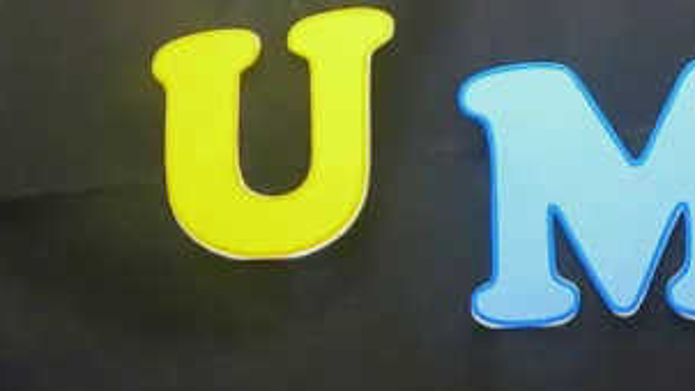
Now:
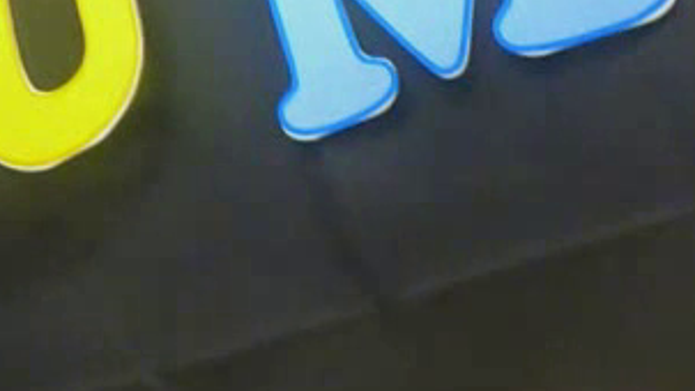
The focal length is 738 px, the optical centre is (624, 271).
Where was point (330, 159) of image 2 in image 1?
[501, 346]
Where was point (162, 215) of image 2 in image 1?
[336, 339]
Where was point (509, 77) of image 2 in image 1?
[667, 327]
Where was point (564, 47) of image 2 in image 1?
out of view
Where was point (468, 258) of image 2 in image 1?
out of view
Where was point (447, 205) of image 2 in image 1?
out of view
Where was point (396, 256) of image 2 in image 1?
out of view
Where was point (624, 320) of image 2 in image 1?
out of view
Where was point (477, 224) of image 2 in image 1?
out of view
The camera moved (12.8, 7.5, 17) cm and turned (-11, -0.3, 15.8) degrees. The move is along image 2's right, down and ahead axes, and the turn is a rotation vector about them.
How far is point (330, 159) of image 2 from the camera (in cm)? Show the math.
Match in image 1: (501, 346)
Lens distortion: too large to triangulate
Estimated depth ~ 54.3 cm
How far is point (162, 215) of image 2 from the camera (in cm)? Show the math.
Match in image 1: (336, 339)
Lens distortion: too large to triangulate
Estimated depth ~ 55.7 cm
